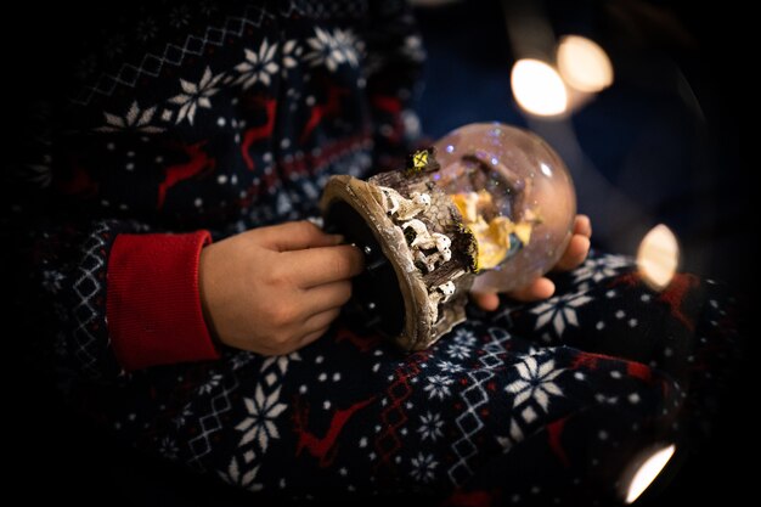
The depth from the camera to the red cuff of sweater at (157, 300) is 12.1 in.
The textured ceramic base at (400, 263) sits 10.3 in from the camera.
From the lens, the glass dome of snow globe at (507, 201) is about 12.2 in away.
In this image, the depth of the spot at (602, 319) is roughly 12.5 in.
